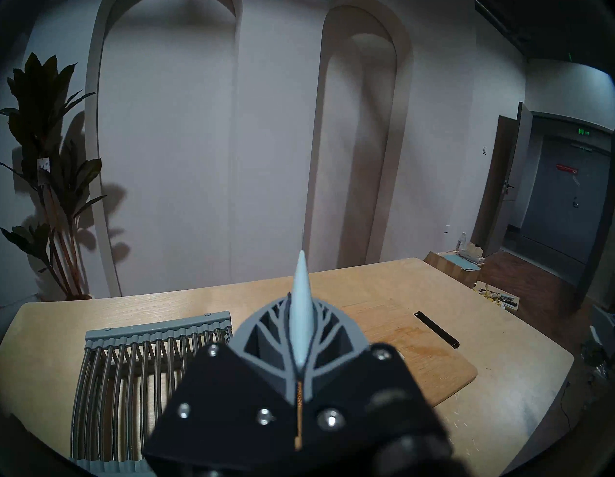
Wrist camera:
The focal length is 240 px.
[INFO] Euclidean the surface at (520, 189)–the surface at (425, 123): 4.35 metres
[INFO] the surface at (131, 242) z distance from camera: 1.42 metres
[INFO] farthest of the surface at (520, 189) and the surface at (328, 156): The surface at (520, 189)
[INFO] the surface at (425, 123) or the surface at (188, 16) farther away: The surface at (425, 123)
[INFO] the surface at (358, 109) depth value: 1.76 metres
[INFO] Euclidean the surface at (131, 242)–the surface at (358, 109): 1.88 metres
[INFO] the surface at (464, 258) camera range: 1.93 metres
